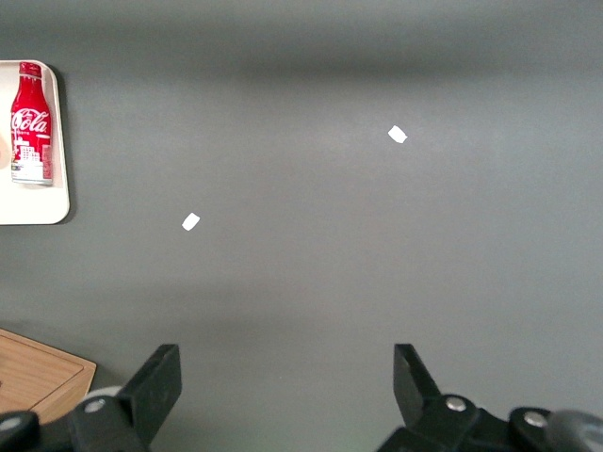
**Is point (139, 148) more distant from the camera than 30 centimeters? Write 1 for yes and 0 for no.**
1

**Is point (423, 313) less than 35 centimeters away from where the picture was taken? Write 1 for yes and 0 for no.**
0

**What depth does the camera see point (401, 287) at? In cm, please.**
approx. 60.7 centimeters

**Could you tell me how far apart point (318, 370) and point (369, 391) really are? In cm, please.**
approx. 9.4 centimeters

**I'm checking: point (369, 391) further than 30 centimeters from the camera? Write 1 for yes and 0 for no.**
1

